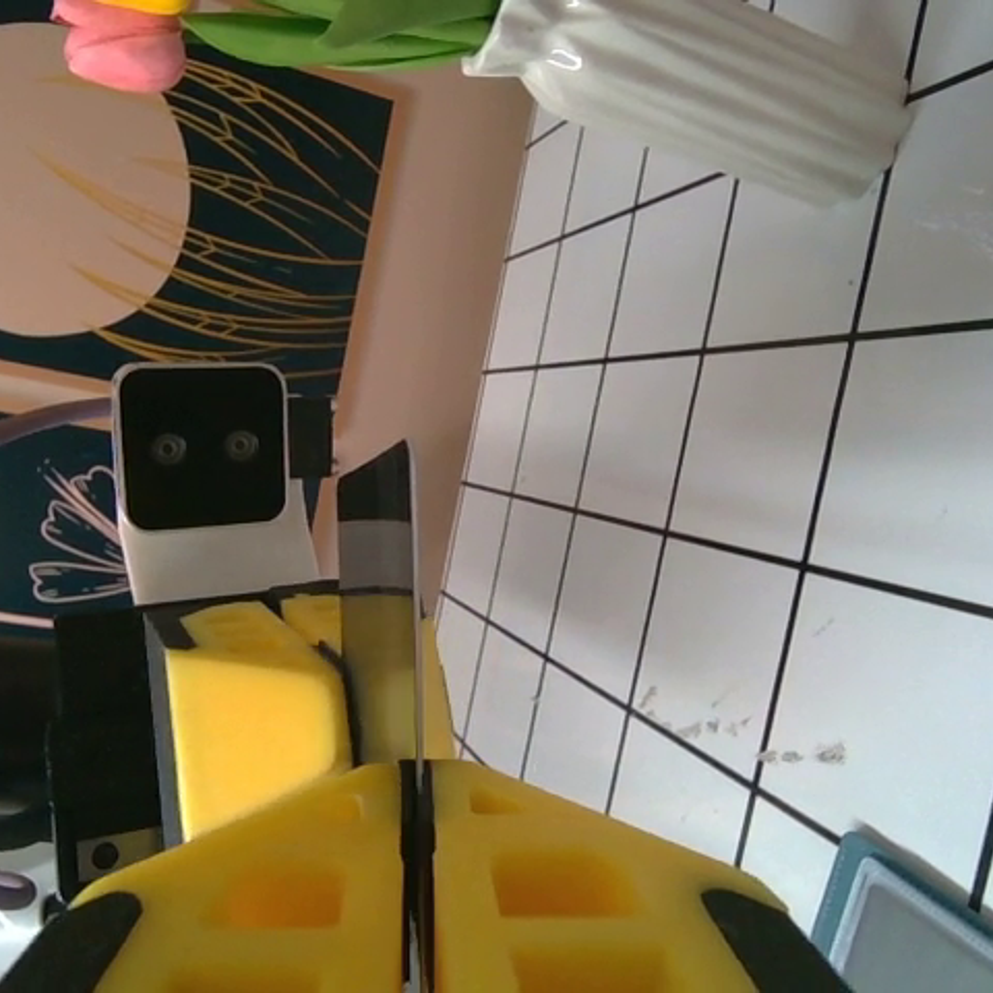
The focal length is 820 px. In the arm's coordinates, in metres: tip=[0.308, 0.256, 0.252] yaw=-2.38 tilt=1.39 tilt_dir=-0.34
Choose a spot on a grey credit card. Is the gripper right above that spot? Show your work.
Grey credit card: pixel (385, 600)
Spot straight below the gripper: right of the image
Gap right in the image ≈ 0.005 m (measured parallel to the ground, though from here the point appears left of the landing spot)
Gap up in the image ≈ 0.023 m
Image right, in the arm's axes = (cos(yaw), sin(yaw)) = (cos(-2.38), sin(-2.38)) = (-0.724, -0.690)
Image up, in the arm's axes = (-sin(yaw), cos(yaw)) = (0.690, -0.724)
Move = gap right × image right + gap up × image up = 0.005 × (-0.724, -0.690) + 0.023 × (0.690, -0.724) = (0.012, -0.020) m
Target = tip + move = (0.308, 0.256) + (0.012, -0.020) = (0.320, 0.236) m
Distance to move = √(0.012² + (-0.020)²) = 0.023 m
Lined up (within 0.02 m)? 0.023 ≥ 0.02, so no
